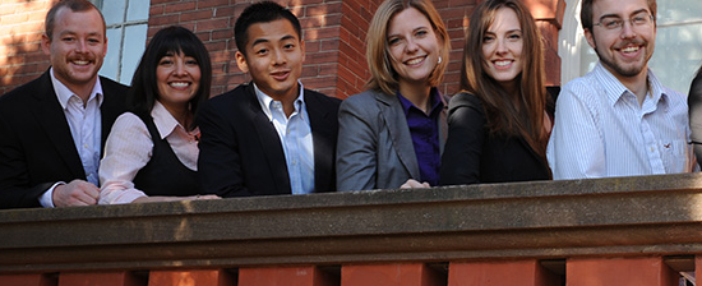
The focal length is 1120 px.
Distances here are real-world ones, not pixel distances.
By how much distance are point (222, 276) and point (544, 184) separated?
2.96ft

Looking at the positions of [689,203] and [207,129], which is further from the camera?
[207,129]

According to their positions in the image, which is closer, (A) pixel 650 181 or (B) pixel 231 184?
(A) pixel 650 181

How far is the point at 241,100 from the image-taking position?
3.83 m

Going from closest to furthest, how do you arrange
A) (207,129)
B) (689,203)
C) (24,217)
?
1. (689,203)
2. (24,217)
3. (207,129)

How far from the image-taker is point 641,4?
3727mm

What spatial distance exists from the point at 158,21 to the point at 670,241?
6.69 meters

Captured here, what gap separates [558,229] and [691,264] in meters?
0.30

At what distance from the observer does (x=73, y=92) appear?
13.9ft

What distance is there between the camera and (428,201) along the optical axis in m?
2.54

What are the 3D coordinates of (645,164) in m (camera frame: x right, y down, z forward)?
(0.92, 0.07, 3.46)

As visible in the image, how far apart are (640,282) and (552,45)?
522 cm

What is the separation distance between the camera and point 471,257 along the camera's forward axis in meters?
2.54

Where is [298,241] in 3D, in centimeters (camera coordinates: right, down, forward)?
(-13, 24, 272)

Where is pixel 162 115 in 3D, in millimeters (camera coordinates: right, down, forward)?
(-684, -100, 4119)

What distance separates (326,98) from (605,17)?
107 cm

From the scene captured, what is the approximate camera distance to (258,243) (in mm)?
2762

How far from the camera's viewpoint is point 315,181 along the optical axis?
377 cm

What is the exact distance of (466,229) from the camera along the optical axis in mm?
2497

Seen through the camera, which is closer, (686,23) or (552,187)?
(552,187)

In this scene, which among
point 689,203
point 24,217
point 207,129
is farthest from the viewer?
point 207,129

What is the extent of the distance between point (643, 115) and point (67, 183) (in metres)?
1.96

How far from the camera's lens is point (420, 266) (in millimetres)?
2615
